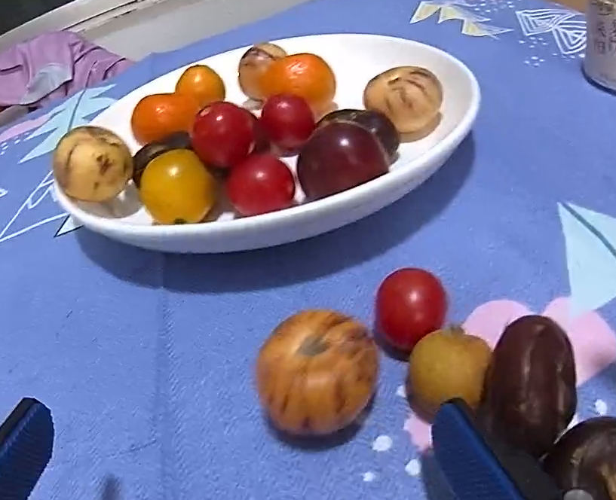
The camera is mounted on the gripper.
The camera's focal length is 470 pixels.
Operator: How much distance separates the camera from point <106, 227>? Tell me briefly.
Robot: Point <106, 227> sits 18.5 cm from the camera.
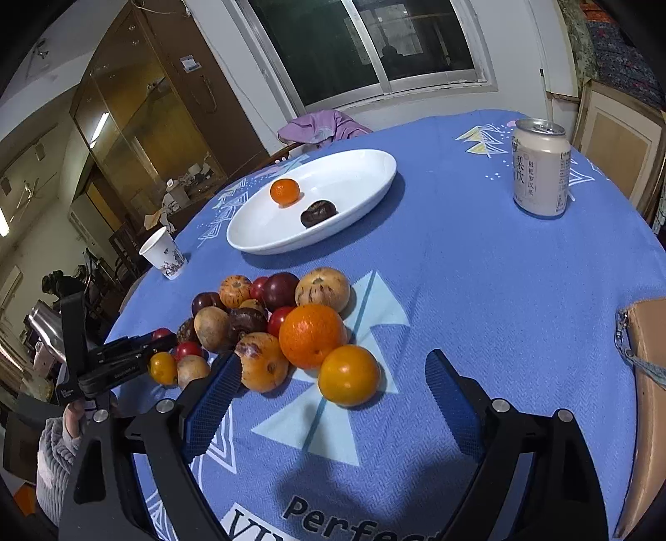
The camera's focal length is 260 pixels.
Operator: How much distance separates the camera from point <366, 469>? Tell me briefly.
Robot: Point <366, 469> sits 12.2 cm from the camera.
